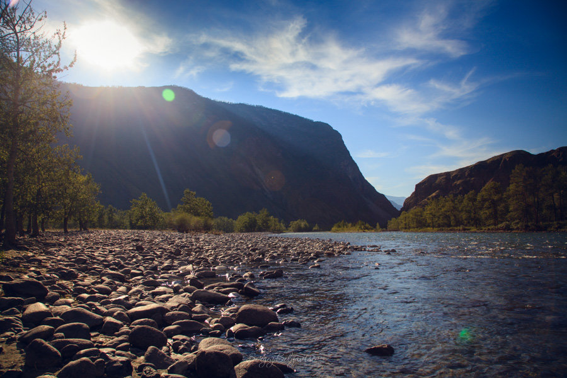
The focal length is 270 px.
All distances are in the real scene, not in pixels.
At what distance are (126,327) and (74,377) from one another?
5.68ft

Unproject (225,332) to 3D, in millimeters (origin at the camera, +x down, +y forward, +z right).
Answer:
(2887, 5473, -1174)

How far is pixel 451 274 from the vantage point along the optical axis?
11.2 m

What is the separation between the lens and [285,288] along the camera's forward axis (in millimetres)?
9242

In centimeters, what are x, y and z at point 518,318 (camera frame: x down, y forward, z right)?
(289, 606, 525)

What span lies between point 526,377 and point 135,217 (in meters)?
66.7

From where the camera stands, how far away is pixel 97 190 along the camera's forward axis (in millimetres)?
46031

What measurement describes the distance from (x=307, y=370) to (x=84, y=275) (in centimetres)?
775

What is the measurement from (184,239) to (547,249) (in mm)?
30488

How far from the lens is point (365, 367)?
13.6 ft

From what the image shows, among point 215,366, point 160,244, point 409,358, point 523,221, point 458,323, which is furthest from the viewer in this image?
point 523,221

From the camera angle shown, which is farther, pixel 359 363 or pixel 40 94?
pixel 40 94

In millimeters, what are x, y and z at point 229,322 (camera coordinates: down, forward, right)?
(2840, 5789, -1161)

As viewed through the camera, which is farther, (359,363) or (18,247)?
(18,247)

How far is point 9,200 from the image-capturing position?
11570 millimetres

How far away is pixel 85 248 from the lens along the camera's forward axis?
1551 centimetres

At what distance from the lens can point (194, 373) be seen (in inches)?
148

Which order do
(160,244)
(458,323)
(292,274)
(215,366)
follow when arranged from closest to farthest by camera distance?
(215,366)
(458,323)
(292,274)
(160,244)

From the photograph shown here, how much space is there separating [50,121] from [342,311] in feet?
53.2

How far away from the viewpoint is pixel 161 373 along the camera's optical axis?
11.5 feet

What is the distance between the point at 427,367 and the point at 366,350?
0.93 meters

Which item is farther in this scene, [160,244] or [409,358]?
[160,244]

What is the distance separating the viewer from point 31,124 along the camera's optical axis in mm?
12984
